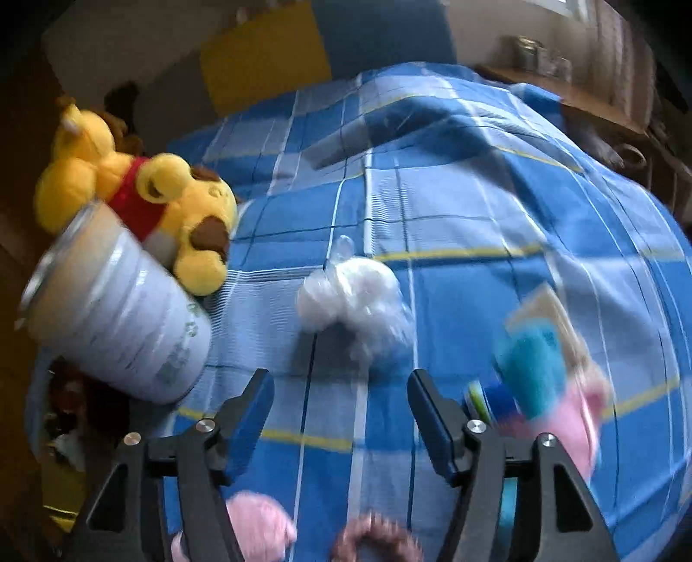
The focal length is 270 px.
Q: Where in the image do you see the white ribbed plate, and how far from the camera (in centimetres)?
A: white ribbed plate not visible
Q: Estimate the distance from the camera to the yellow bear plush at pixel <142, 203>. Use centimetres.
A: 18.1
